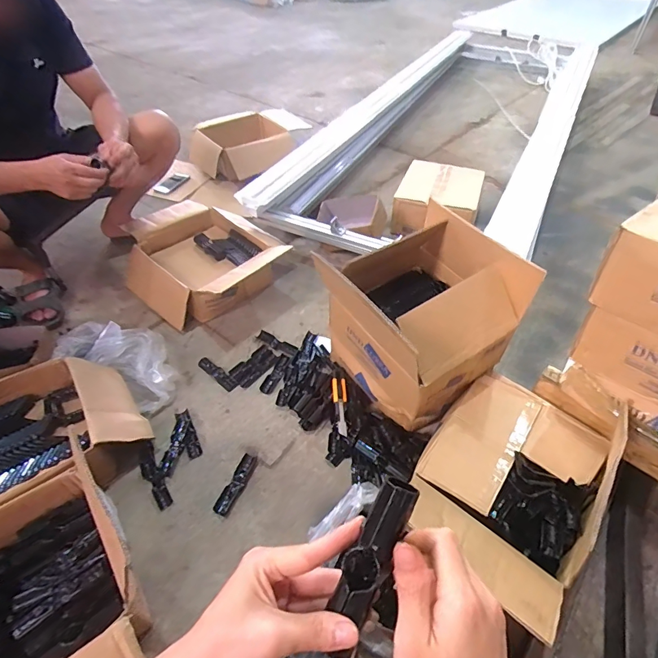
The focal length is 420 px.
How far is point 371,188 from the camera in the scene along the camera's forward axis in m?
1.684

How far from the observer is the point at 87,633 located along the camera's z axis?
60.0cm

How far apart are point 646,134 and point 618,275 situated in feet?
6.677

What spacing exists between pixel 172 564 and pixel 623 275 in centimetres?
92.0

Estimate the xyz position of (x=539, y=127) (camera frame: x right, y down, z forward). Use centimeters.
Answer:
(84.6, -81.0, 168.3)

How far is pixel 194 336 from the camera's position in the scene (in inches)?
46.70

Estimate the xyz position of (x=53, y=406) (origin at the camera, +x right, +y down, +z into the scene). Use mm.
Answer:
(-638, 179, 967)

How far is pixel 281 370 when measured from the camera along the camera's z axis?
1093 mm

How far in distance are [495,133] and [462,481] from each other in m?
1.946

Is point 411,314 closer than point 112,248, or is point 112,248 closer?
point 411,314

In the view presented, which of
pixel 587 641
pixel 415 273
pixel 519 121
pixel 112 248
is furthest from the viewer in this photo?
pixel 519 121

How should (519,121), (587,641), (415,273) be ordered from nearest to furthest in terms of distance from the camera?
1. (587,641)
2. (415,273)
3. (519,121)

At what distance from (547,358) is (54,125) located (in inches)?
62.56

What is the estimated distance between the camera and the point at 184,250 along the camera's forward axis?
4.385 feet

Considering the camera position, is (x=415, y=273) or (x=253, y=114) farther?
(x=253, y=114)

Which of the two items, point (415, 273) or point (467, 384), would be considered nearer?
point (467, 384)

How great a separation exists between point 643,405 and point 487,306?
30.5 cm

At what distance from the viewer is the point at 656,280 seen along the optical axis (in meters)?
0.595

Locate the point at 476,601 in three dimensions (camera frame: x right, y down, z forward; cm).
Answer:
(9.7, 17.9, 27.4)

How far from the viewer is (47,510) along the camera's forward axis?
2.571 ft

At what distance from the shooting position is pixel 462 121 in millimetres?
2236

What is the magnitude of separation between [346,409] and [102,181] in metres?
0.783

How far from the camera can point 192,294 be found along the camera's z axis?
1139 millimetres
